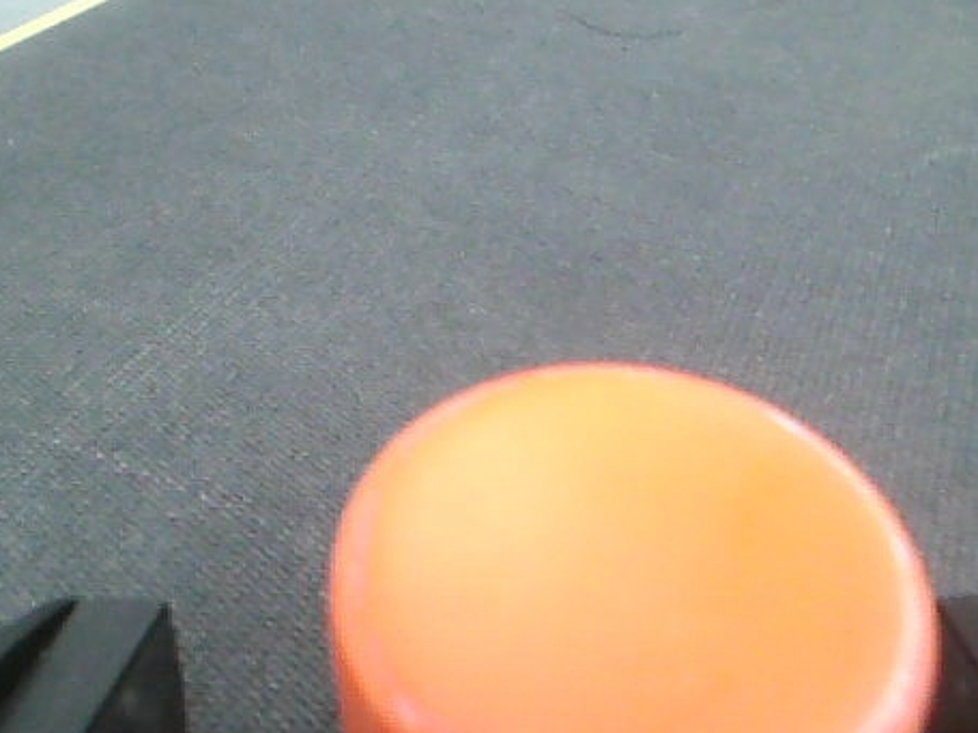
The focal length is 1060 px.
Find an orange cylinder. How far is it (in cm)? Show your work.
Location: (635, 637)
Endpoints: (334, 642), (933, 642)
Apparent size = 933 - 334 = 599 px
Actual size ≈ 4.1 cm
Distance from the camera = focal length · actual size / apparent size = 1060 · 4.1 / 599 = 7.3 cm
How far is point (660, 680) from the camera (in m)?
0.070
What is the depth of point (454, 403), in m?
0.092
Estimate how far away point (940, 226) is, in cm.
24.7
